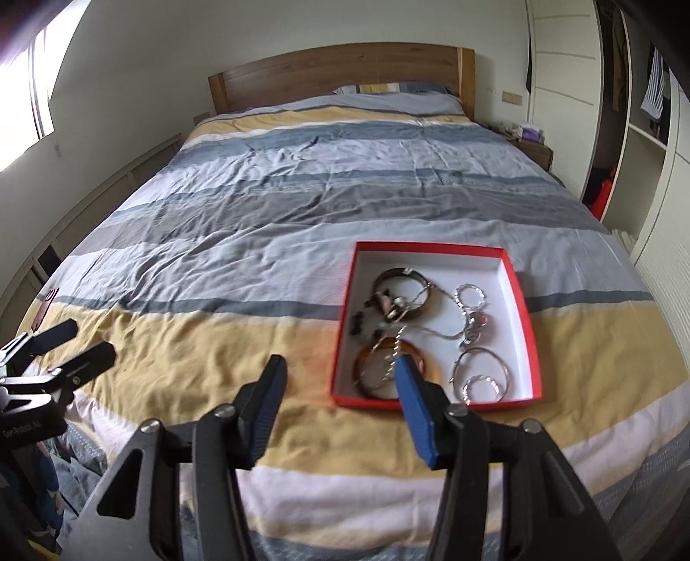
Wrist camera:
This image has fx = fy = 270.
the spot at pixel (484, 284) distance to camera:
0.315 meters
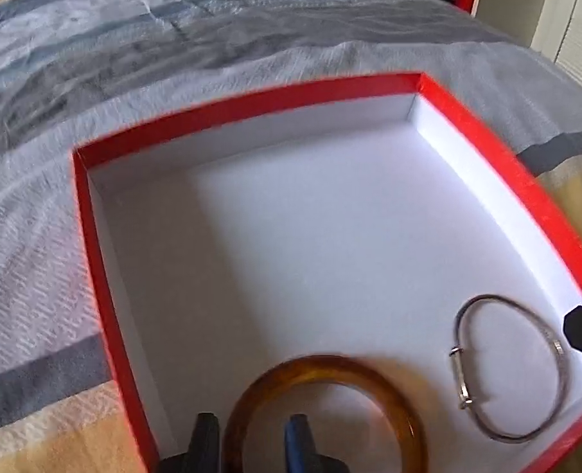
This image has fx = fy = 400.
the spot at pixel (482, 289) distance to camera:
0.179 meters
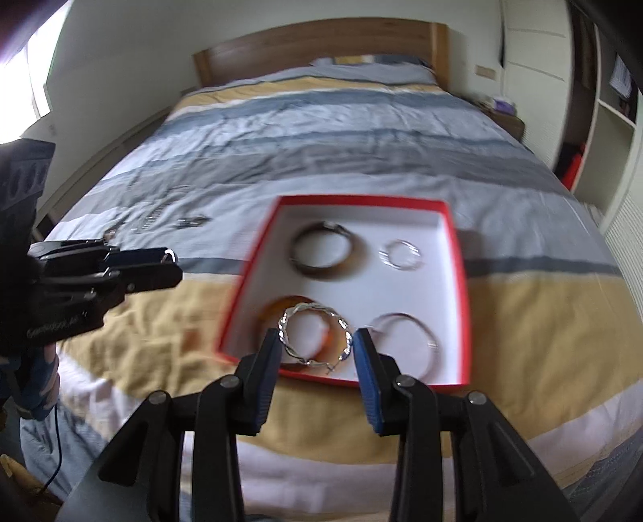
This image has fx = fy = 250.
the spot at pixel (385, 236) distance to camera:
0.280 meters
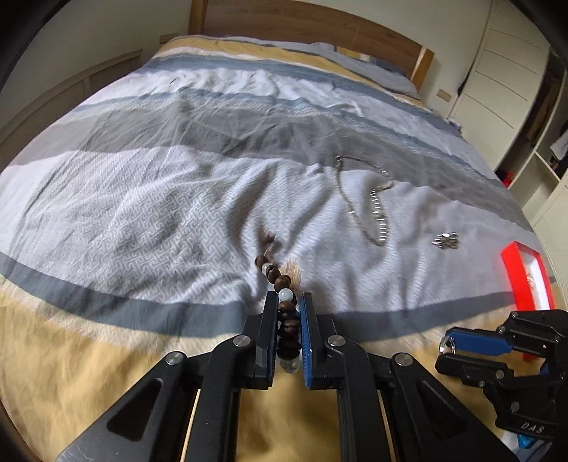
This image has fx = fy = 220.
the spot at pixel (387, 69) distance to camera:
1.071 meters
